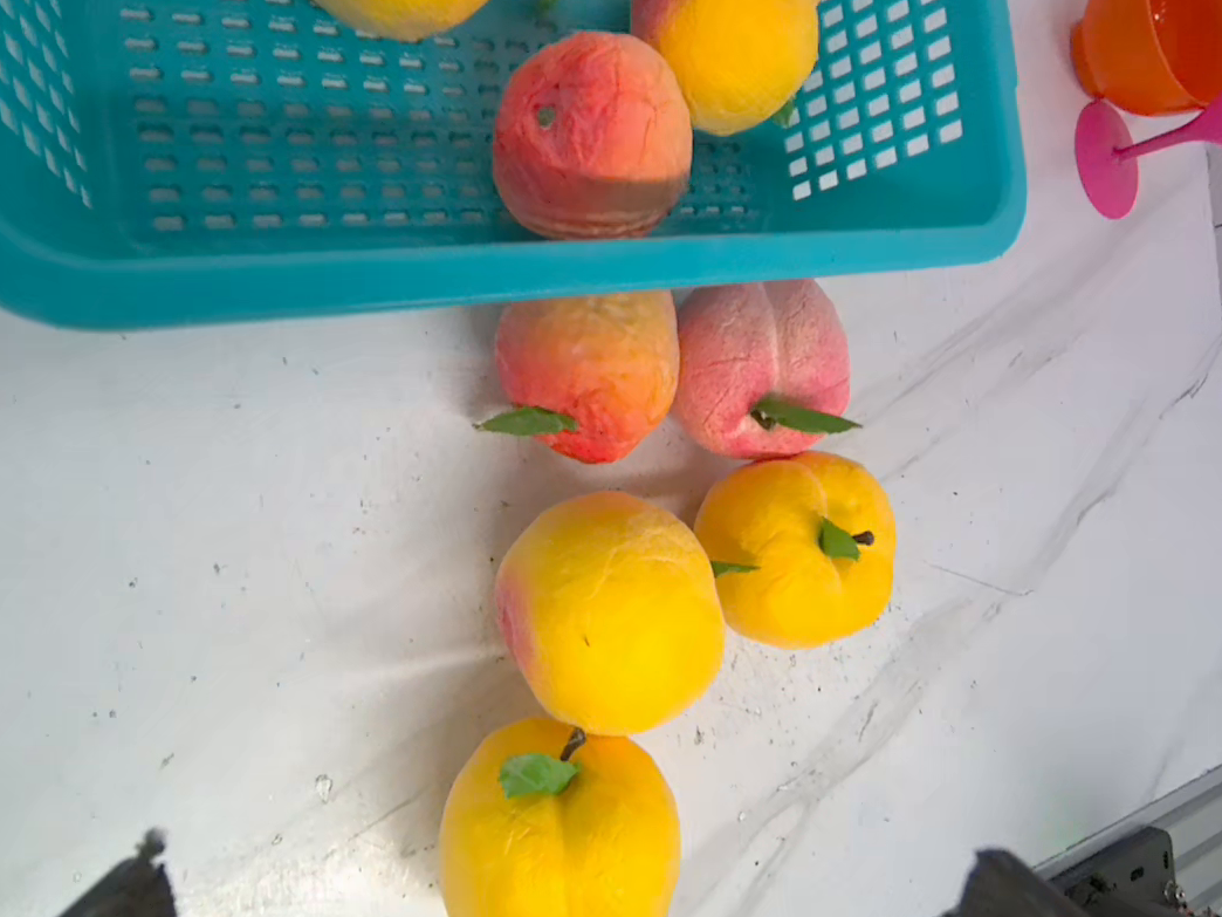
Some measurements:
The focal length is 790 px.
Is the round yellow toy peach near (609, 609) small enough across to fit a 100 millimetres opening? (Y/N) -> Y
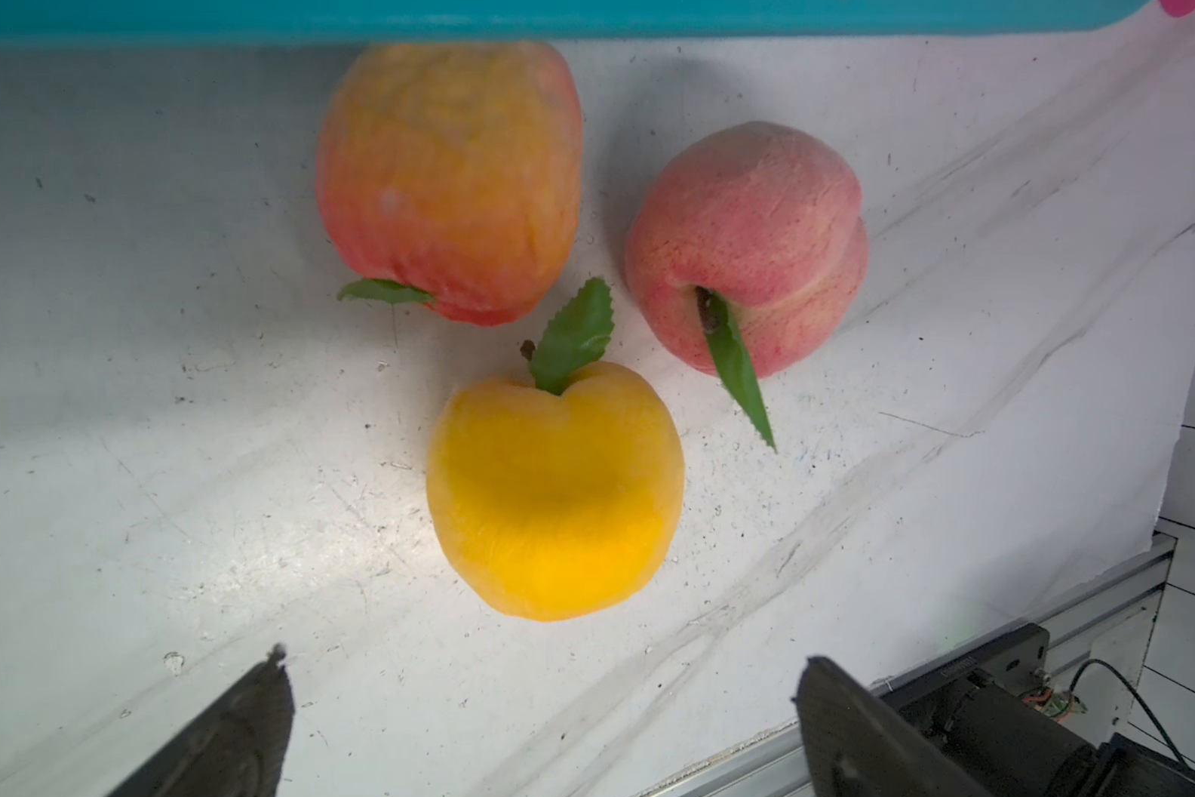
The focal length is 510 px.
Is the reddish peach near (746, 225) small enough across to fit a 50 millimetres opening? (Y/N) -> N
